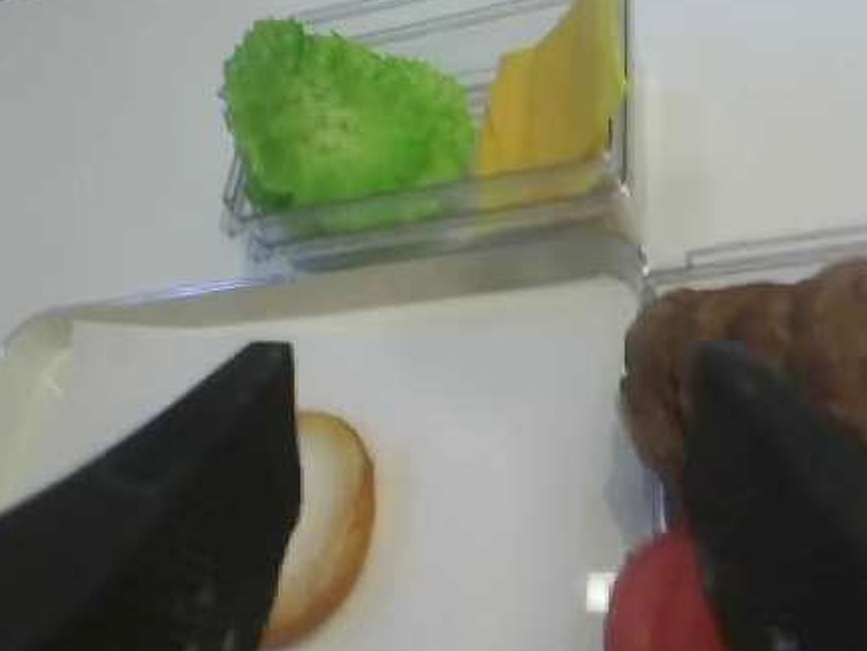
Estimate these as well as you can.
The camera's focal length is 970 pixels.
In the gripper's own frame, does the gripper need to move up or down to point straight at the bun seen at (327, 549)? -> Down
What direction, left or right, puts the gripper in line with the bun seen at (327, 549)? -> Left
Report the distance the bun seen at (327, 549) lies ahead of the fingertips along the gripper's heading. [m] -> 0.219 m
